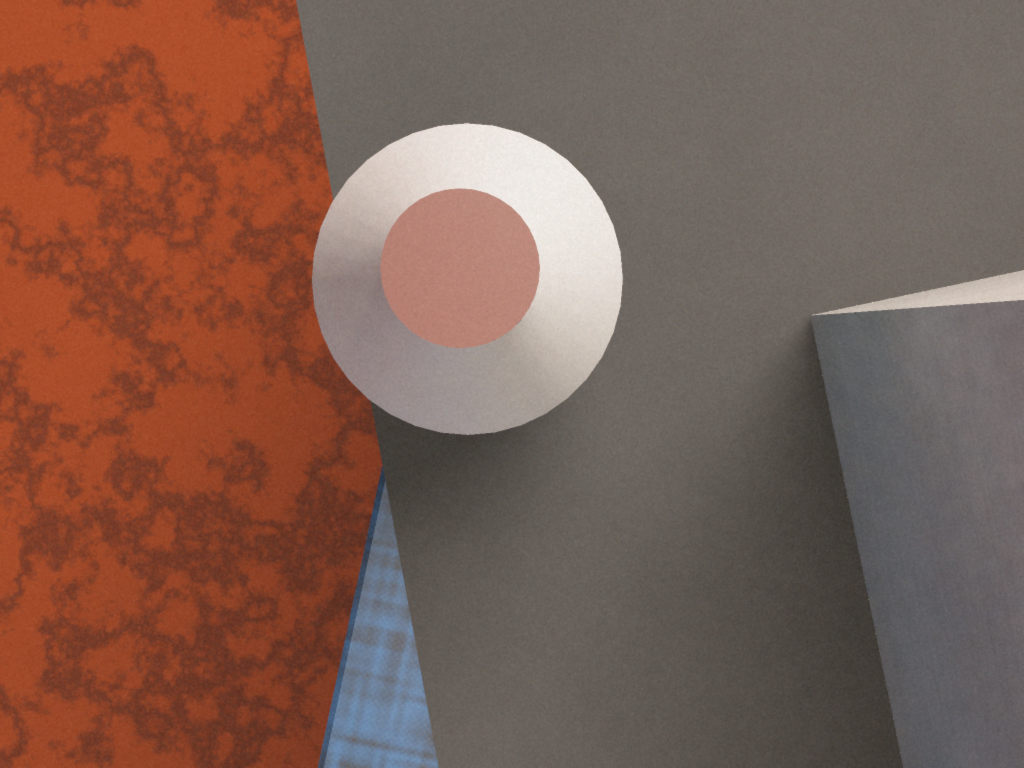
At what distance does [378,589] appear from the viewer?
48.4 centimetres

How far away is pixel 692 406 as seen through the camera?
0.482 metres

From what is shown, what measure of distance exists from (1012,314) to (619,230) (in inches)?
7.91

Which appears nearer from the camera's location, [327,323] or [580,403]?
[327,323]

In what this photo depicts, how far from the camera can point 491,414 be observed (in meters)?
0.343

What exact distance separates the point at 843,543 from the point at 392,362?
0.206 m

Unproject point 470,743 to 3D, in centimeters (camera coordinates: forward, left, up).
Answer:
(48.4, 1.3, -11.2)

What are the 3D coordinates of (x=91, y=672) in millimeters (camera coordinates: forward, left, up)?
(1225, 331, -227)

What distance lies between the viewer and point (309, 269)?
3.990 ft

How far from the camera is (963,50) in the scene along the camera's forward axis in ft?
1.571

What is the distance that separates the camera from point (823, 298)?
0.481 m

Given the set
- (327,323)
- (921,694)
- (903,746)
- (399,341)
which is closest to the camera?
(399,341)

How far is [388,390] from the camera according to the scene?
1.123 feet

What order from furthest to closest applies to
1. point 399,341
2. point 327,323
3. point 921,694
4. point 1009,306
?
point 921,694, point 327,323, point 399,341, point 1009,306

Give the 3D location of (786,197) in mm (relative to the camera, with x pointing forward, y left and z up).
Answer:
(480, -85, 57)

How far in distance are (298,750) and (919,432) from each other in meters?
0.932

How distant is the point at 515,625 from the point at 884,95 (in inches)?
7.84

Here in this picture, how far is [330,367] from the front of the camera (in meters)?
1.219

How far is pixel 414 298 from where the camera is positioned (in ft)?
0.961

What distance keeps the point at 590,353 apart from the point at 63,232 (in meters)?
0.950

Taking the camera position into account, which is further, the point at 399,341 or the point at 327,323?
the point at 327,323

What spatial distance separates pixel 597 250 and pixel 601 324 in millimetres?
17

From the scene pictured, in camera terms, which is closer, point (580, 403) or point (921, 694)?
point (921, 694)
